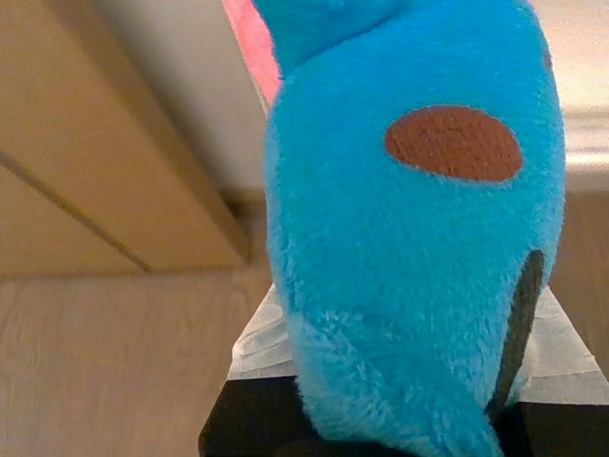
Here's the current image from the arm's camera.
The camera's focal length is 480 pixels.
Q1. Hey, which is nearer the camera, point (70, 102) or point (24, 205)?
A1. Should be point (70, 102).

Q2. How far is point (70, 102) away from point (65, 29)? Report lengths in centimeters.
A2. Looks like 8.1 centimeters.

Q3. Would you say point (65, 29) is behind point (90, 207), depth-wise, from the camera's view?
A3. No.

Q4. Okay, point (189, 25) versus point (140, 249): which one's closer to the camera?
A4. Point (189, 25) is closest.

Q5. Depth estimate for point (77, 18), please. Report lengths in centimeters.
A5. The camera is 36.0 centimeters from point (77, 18).

